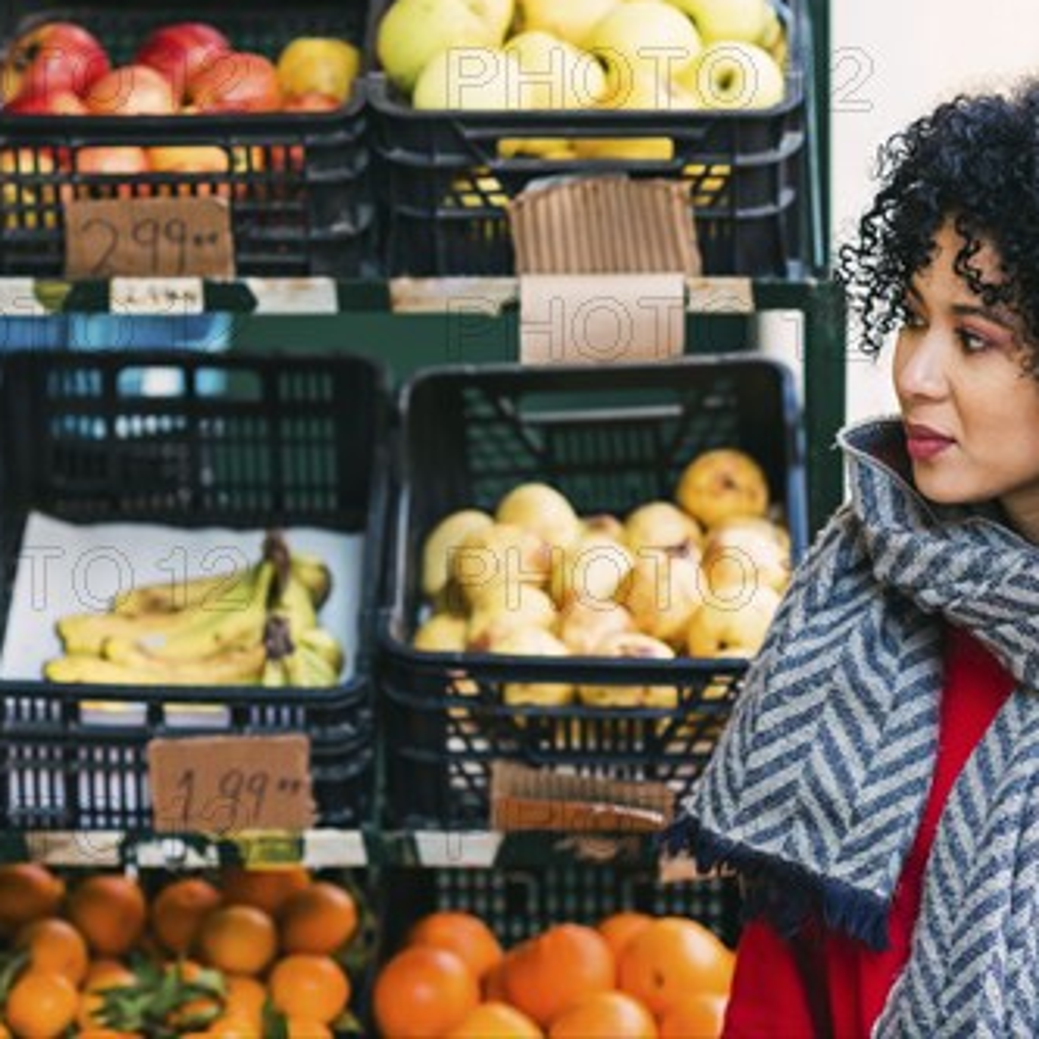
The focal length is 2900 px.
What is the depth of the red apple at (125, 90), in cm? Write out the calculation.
Endpoints: (82, 98), (179, 98)
Real span ≈ 9.3 cm
Span in pixels = 179 − 82 = 97 px
Depth = focal length × real span ÷ span in pixels = 2900 × 9.3 ÷ 97 = 278.0 cm
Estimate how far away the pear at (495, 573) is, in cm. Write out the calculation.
Endpoints: (453, 580), (545, 546)
Real span ≈ 9.8 cm
Span in pixels = √((545 − 453)² + (580 − 546)²) = 98 px
Depth = focal length × real span ÷ span in pixels = 2900 × 9.8 ÷ 98 = 290.0 cm
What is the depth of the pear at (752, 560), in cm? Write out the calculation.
Endpoints: (703, 555), (791, 555)
Real span ≈ 8.9 cm
Span in pixels = 791 − 703 = 88 px
Depth = focal length × real span ÷ span in pixels = 2900 × 8.9 ÷ 88 = 293.3 cm
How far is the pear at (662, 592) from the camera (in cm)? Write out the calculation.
Endpoints: (690, 555), (654, 638)
Real span ≈ 8.9 cm
Span in pixels = √((690 − 654)² + (638 − 555)²) = 90 px
Depth = focal length × real span ÷ span in pixels = 2900 × 8.9 ÷ 90 = 286.8 cm
